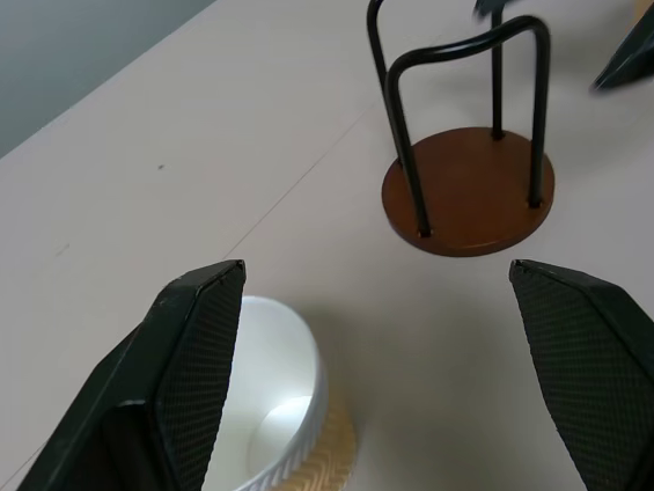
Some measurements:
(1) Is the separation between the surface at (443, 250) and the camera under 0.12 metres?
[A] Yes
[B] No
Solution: B
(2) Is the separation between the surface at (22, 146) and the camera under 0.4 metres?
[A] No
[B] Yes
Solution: A
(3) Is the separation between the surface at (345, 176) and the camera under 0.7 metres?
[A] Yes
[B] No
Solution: A
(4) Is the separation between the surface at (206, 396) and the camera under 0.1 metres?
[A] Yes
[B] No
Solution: A
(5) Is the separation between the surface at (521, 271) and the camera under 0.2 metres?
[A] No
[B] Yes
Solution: B
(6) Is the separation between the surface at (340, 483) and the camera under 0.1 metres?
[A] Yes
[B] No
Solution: B
